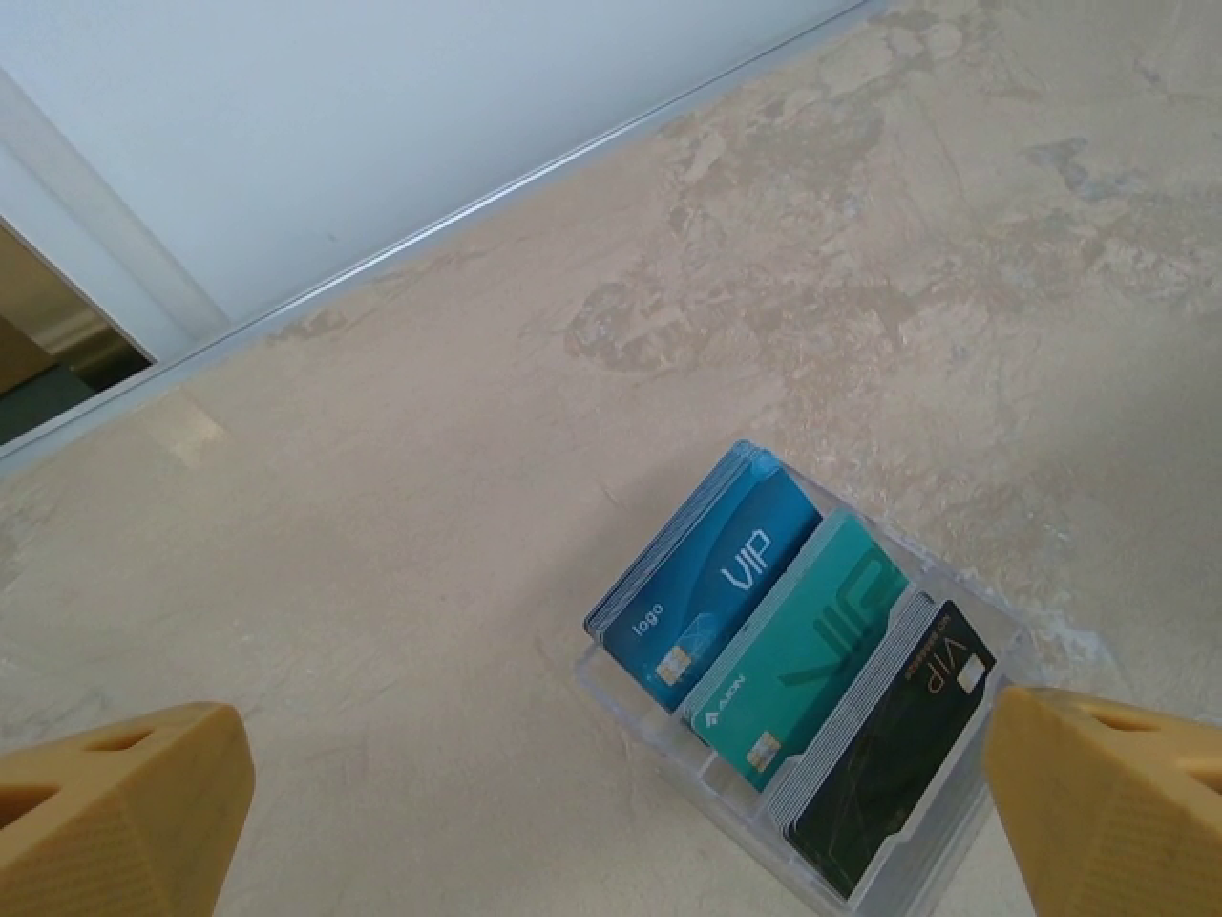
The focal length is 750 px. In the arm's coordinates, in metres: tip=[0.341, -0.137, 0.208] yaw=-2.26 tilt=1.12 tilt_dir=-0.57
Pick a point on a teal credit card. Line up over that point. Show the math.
Teal credit card: pixel (799, 650)
Where the gripper would land: (743, 903)
Error right in the picture ≈ 0.029 m
Error up in the picture ≈ 0.064 m
Picture right, in the arm's axes = (cos(yaw), sin(yaw)) = (cos(-2.26), sin(-2.26)) = (-0.636, -0.772)
Picture up, in the arm's axes = (-sin(yaw), cos(yaw)) = (0.772, -0.636)
Move = error right × picture right + error up × picture up = 0.029 × (-0.636, -0.772) + 0.064 × (0.772, -0.636) = (0.031, -0.063) m
New position = tip + move = (0.341, -0.137) + (0.031, -0.063) = (0.372, -0.200) m
Distance to move = √(0.031² + (-0.063)²) = 0.070 m
Lined up already (within 0.02 m)? 0.070 ≥ 0.02, so no
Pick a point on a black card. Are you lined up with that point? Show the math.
Black card: pixel (875, 784)
Where the gripper would land: (743, 903)
Error right in the picture ≈ 0.045 m
Error up in the picture ≈ 0.024 m
Picture right, in the arm's axes = (cos(yaw), sin(yaw)) = (cos(-2.26), sin(-2.26)) = (-0.636, -0.772)
Picture up, in the arm's axes = (-sin(yaw), cos(yaw)) = (0.772, -0.636)
Move = error right × picture right + error up × picture up = 0.045 × (-0.636, -0.772) + 0.024 × (0.772, -0.636) = (-0.010, -0.050) m
New position = tip + move = (0.341, -0.137) + (-0.010, -0.050) = (0.331, -0.187) m
Distance to move = √((-0.010)² + (-0.050)²) = 0.051 m
Lined up (within 0.02 m)? 0.051 ≥ 0.02, so no
